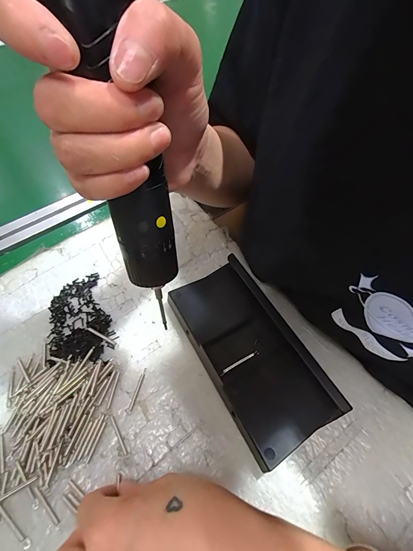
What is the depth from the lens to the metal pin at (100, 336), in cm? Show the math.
Edges: (87, 327), (117, 346)
Physical size parallel to the image plane ≈ 3.4 cm
Size in the image = √((117 - 87)² + (346 - 327)²) = 36 px
Focal length ≈ 290 px
Depth = focal length · physical size / size in the image = 290 · 3.4 / 36 = 27.4 cm
